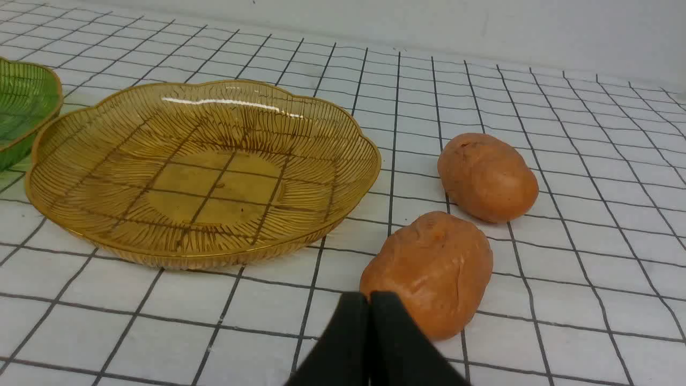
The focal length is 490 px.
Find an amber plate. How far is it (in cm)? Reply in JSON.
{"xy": [70, 139], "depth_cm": 38.2}
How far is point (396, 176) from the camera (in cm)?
44.1
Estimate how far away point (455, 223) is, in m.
0.295
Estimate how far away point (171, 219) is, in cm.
35.7
